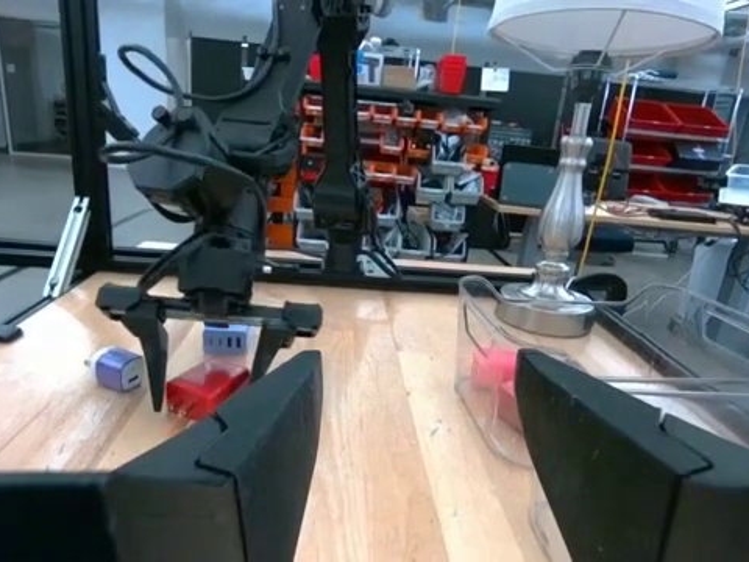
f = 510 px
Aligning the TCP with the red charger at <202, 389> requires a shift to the left.
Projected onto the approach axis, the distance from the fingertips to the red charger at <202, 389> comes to 0.25 meters.
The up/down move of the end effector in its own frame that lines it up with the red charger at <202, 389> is 0.17 meters down.
